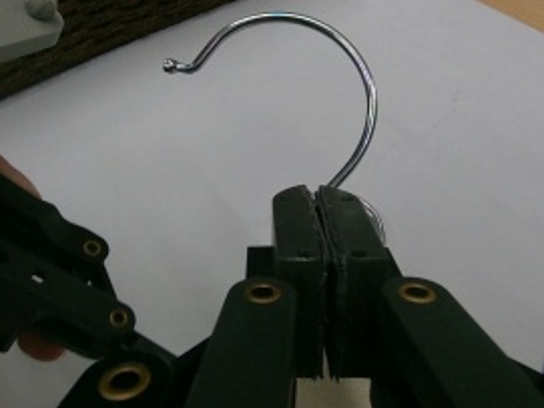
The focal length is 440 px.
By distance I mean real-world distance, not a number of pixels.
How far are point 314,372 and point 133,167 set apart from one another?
198 millimetres

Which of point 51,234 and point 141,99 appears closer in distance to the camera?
point 51,234

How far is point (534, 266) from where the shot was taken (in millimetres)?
198

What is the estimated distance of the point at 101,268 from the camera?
119 millimetres

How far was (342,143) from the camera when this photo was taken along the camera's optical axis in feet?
0.823

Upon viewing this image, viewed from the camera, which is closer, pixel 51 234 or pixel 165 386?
pixel 165 386

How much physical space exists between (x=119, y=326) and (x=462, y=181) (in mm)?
183

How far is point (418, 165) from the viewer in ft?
0.778

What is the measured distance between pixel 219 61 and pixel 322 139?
0.104 meters

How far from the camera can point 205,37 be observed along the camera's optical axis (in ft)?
1.059

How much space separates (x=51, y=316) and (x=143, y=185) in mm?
128

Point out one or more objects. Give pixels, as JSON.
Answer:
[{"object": "chrome wire hook", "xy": [356, 57]}]

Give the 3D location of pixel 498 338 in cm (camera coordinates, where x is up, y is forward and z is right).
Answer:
(-5.6, 18.0, 9.4)

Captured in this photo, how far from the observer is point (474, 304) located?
19.0 cm

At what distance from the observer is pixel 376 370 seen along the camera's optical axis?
0.254 ft

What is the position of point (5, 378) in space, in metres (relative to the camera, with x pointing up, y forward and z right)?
(-0.074, 0.186, -0.113)

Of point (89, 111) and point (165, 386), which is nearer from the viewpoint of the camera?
point (165, 386)

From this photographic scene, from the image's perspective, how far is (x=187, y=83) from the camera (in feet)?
0.963
